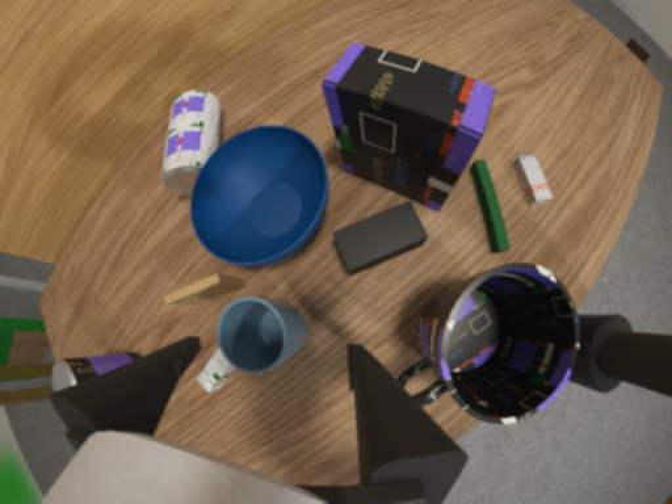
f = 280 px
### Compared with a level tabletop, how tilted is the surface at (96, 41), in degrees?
90 deg.

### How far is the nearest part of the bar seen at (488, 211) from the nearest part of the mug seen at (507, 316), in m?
0.036 metres.

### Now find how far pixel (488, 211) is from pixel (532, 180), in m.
0.068 metres.

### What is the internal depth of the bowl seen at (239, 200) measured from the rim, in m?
0.056 metres.

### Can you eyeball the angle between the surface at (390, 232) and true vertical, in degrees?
90 deg.

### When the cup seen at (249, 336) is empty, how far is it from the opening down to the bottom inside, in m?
0.069 metres.

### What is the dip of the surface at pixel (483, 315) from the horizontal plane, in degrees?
0 deg.

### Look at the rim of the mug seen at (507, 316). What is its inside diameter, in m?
0.086 metres.

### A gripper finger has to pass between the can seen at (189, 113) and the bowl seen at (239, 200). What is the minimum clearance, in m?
0.008 metres.

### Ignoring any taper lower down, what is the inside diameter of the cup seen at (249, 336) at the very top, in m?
0.053 metres.

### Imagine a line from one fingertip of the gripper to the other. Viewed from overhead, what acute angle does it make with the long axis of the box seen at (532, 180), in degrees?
78 deg.

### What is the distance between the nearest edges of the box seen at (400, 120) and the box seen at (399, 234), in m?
0.014 metres.

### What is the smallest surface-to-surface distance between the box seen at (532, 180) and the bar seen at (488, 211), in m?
0.044 metres.

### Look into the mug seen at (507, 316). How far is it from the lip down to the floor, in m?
0.111 metres.

